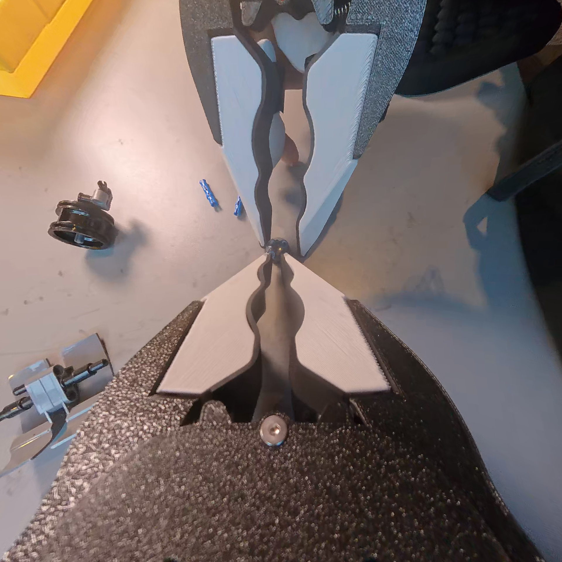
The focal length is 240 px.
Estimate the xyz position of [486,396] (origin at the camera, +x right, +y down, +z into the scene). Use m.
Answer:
(0.117, 0.066, 0.135)

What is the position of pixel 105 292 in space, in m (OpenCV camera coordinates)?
(-0.120, 0.008, 0.161)

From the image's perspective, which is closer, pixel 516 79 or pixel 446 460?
pixel 446 460

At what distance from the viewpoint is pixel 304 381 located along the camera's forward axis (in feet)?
0.24

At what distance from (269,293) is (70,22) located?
33.4 centimetres

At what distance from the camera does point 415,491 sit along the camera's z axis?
0.04m

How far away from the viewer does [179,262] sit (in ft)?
0.54

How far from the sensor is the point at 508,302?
149mm

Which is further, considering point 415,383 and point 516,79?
point 516,79

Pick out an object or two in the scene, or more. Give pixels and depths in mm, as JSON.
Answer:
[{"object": "pale table", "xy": [137, 127], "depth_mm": 201}, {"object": "grey connector", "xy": [102, 197], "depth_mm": 151}, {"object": "yellow bin", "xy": [27, 39], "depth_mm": 189}]

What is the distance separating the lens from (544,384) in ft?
0.44

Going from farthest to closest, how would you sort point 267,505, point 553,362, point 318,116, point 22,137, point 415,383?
1. point 22,137
2. point 553,362
3. point 318,116
4. point 415,383
5. point 267,505

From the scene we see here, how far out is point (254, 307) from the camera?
100mm

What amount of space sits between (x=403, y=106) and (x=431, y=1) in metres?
0.10

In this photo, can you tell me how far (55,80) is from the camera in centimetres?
22.0

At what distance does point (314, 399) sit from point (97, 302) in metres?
0.16

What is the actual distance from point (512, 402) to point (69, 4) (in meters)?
0.48

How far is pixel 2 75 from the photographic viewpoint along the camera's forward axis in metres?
0.19
